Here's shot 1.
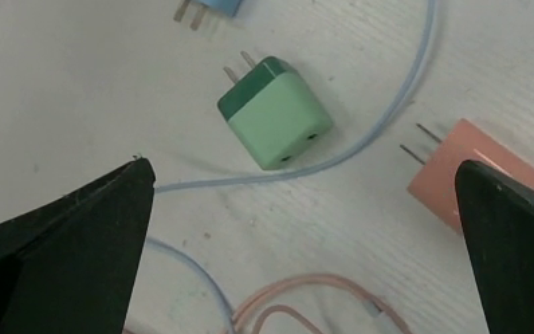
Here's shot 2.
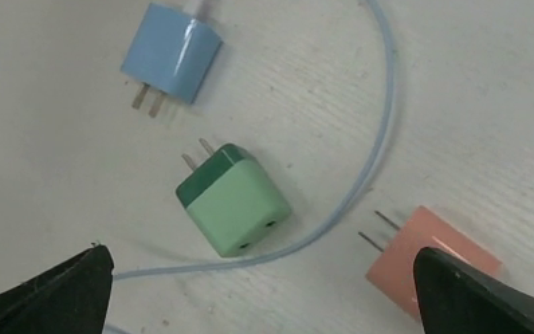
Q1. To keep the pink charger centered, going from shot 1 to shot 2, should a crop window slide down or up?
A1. down

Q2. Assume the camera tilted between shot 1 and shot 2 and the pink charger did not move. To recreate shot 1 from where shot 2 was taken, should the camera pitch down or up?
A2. down

